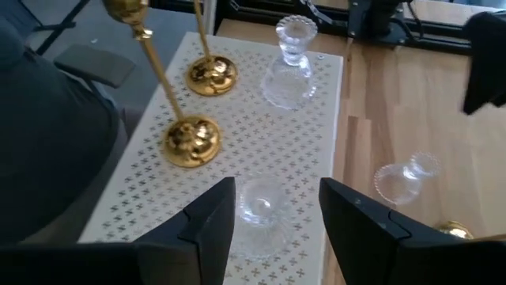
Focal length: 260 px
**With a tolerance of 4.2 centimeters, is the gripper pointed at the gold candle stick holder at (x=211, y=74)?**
No

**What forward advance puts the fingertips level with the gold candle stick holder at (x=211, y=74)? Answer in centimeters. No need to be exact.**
24 centimeters ahead.

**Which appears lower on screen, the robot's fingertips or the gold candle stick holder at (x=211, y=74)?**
In the camera image, the robot's fingertips appear lower than the gold candle stick holder at (x=211, y=74).

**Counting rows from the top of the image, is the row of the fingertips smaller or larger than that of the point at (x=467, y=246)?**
The row number is smaller for the fingertips.

